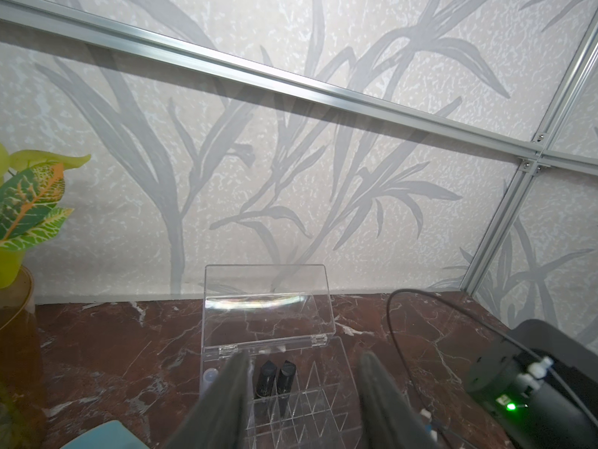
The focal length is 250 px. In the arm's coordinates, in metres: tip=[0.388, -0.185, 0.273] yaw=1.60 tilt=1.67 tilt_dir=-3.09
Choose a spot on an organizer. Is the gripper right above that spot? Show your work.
Organizer: at (313, 414)
Spot straight below the gripper: below the picture
Offset right in the picture ≈ 0.076 m
Offset up in the picture ≈ 0.162 m
Picture right, in the arm's axes = (cos(yaw), sin(yaw)) = (cos(1.60), sin(1.60)) = (-0.029, 1.000)
Picture up, in the arm's axes = (-sin(yaw), cos(yaw)) = (-1.000, -0.029)
Move = offset right × picture right + offset up × picture up = 0.076 × (-0.029, 1.000) + 0.162 × (-1.000, -0.029) = (-0.164, 0.071) m
Target = tip + move = (0.388, -0.185) + (-0.164, 0.071) = (0.224, -0.114) m
Distance to move = √((-0.164)² + 0.071²) = 0.179 m
Lined up (within 0.02 m)? 0.179 ≥ 0.02, so no
